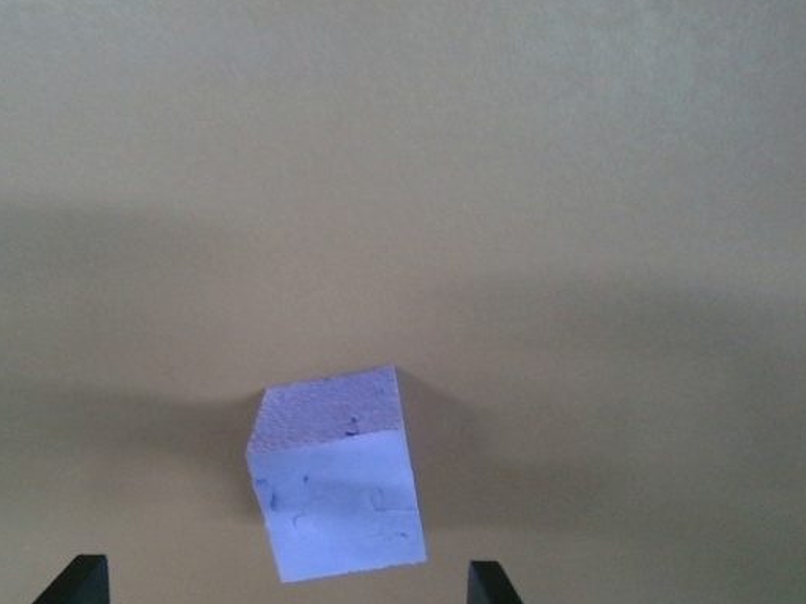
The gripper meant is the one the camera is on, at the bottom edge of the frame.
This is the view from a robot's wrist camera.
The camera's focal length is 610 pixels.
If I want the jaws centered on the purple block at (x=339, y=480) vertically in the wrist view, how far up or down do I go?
up by 0.013 metres
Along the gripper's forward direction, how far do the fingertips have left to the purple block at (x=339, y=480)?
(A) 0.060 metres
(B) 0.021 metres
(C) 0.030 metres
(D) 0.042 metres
(A) 0.060 metres
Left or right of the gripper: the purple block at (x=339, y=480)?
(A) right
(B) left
(A) right
